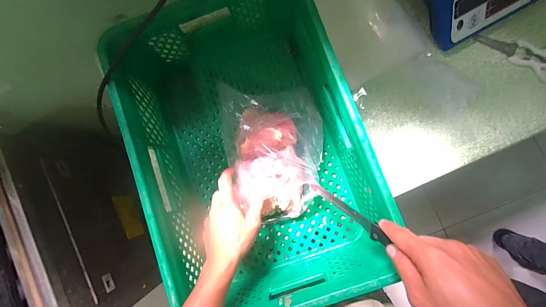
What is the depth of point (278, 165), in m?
0.430
